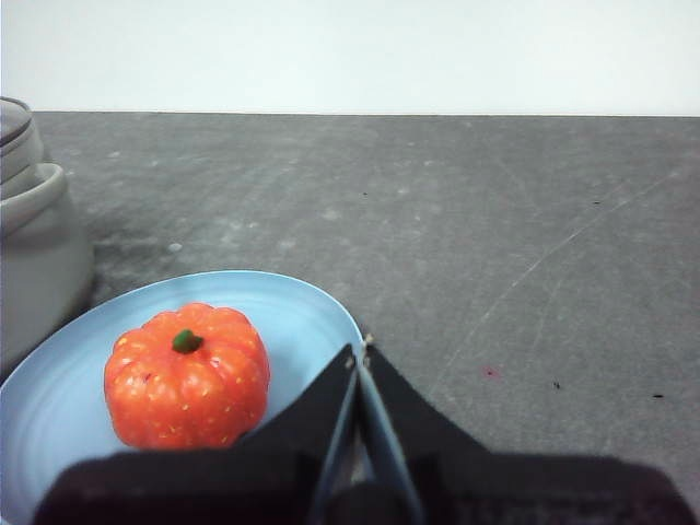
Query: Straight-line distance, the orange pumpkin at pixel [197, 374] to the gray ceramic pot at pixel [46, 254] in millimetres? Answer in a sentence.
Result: The orange pumpkin at pixel [197, 374] and the gray ceramic pot at pixel [46, 254] are 143 millimeters apart.
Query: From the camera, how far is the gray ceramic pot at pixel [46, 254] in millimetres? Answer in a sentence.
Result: Relative to the camera, the gray ceramic pot at pixel [46, 254] sits at a depth of 297 millimeters.
